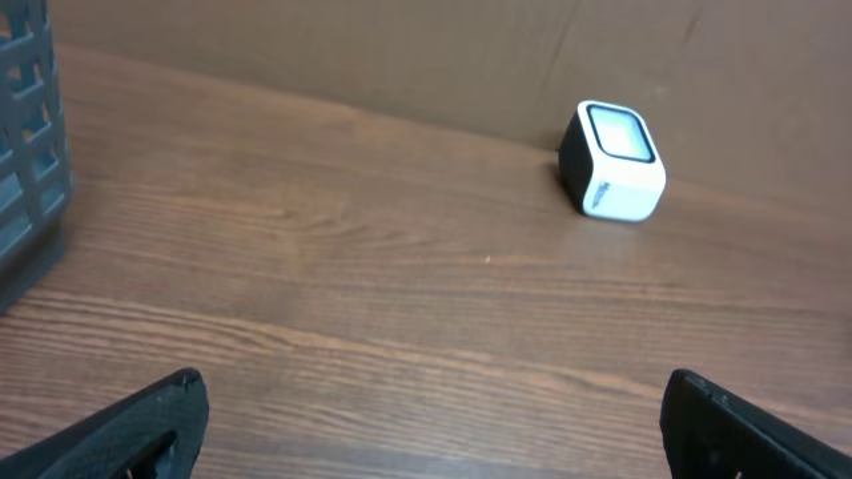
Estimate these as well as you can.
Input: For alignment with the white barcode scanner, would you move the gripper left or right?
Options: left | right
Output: right
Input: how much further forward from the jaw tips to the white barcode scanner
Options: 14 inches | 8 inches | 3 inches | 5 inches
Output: 14 inches
